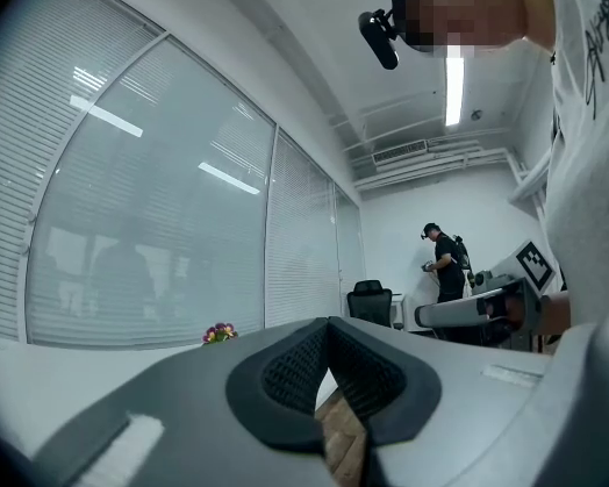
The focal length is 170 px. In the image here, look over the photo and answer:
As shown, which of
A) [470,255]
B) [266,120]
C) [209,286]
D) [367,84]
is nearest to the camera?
[209,286]

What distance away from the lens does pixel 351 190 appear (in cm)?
268.8

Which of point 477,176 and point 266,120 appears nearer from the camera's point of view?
point 266,120

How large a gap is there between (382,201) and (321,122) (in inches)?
67.90

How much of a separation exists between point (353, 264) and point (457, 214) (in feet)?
6.335

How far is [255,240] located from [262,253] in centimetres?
9.6

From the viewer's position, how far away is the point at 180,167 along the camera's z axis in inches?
27.48

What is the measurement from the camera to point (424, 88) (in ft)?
4.756

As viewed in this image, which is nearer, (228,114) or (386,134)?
(228,114)

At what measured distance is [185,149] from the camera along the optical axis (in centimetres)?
71.3

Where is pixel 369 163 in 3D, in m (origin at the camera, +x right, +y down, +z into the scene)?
(1.151, -1.468, 2.845)

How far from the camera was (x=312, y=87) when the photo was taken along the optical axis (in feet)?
6.047

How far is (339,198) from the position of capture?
88.89 inches

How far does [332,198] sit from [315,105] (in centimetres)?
138.4

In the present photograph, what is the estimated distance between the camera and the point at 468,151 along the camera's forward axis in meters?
1.773

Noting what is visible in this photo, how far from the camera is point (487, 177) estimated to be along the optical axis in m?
1.888

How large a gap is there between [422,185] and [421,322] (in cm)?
328.7

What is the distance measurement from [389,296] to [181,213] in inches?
74.29

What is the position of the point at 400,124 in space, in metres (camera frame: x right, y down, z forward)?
(1.461, -1.872, 2.133)

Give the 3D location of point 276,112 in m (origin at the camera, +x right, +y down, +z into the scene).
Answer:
(-0.282, -1.136, 1.303)

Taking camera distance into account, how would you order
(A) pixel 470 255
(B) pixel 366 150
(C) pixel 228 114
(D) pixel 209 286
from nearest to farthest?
(D) pixel 209 286, (C) pixel 228 114, (A) pixel 470 255, (B) pixel 366 150

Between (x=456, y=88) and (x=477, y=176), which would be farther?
(x=477, y=176)

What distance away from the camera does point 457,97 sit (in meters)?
1.038
